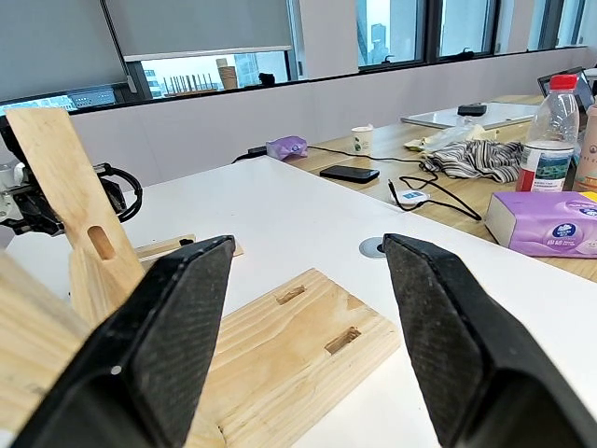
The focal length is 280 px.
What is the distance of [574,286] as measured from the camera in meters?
0.33

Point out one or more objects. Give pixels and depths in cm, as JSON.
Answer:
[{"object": "seat board", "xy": [289, 359], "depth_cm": 24.9}]

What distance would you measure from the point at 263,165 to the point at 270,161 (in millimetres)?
41

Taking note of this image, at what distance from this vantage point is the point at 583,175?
48.0cm

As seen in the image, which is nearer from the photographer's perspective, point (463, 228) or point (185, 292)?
point (185, 292)

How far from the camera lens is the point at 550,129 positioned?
432 millimetres

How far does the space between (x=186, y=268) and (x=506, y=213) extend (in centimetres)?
48.1

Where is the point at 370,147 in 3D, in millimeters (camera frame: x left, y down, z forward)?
(-237, -308, 1014)

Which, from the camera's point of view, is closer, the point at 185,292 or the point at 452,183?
the point at 185,292

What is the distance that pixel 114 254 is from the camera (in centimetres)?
25.0

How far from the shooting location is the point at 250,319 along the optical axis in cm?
29.5

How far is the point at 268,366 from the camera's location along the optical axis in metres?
0.25

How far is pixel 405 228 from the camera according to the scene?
49.5 centimetres

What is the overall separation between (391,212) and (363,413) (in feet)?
1.28

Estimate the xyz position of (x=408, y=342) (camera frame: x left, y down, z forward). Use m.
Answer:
(-0.031, 0.032, 0.084)

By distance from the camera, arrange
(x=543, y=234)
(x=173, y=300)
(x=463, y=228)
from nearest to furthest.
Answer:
(x=173, y=300)
(x=543, y=234)
(x=463, y=228)

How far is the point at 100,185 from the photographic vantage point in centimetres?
24.2

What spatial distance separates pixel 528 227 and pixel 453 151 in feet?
1.32
